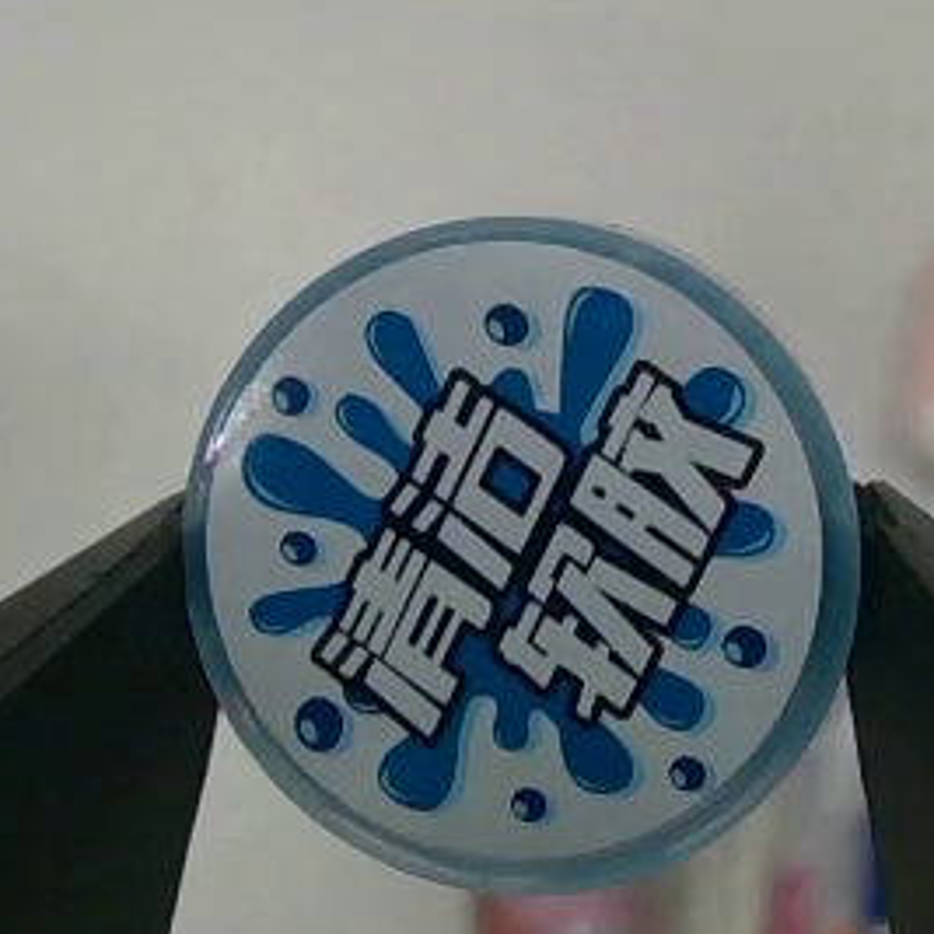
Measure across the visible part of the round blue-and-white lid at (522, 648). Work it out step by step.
Physical size ≈ 6.3 cm
Endpoints: (522, 222), (522, 890)
Size in pixels = 890 − 222 = 668 px
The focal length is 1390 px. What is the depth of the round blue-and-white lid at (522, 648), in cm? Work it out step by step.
Depth = focal length × physical size ÷ size in pixels = 1390 × 6.3 ÷ 668 = 13.1 cm
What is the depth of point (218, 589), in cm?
13.1
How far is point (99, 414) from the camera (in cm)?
48.5
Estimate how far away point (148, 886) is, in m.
0.115
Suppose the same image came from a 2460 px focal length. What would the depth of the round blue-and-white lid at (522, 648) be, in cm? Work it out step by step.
Depth = focal length × physical size ÷ size in pixels = 2460 × 6.3 ÷ 668 = 23.2 cm
